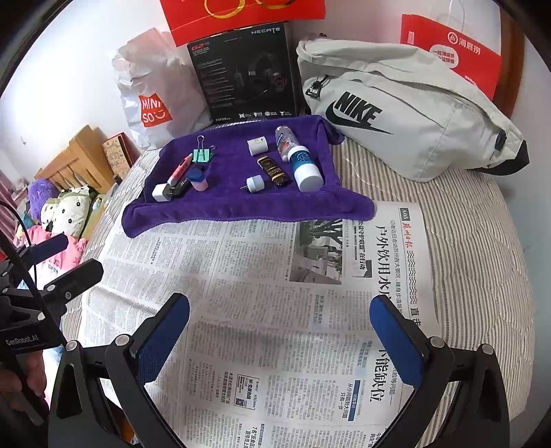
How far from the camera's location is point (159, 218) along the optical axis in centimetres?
31.2

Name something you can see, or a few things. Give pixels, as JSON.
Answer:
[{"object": "bed", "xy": [482, 241]}]

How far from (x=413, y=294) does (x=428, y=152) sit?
0.653 ft

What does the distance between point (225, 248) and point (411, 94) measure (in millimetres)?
349

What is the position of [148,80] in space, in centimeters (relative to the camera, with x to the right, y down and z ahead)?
(-26.6, -31.2, 27.9)

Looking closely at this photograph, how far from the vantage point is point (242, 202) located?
0.273 m

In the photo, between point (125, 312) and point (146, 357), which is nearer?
point (146, 357)

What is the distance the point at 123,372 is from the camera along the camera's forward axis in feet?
0.148

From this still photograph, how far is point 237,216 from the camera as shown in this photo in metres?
0.294

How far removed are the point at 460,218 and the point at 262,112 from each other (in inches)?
18.01

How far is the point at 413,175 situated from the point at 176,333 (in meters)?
0.365

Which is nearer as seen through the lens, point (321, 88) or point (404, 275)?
point (404, 275)

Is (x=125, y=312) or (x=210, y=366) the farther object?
(x=125, y=312)

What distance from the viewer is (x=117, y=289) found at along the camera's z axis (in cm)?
26.2

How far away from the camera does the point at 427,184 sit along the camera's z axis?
291 mm

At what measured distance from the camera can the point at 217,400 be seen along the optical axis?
0.560 feet

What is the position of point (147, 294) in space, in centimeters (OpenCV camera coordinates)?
(-19.1, 8.5, 25.2)

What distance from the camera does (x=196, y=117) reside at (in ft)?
1.433
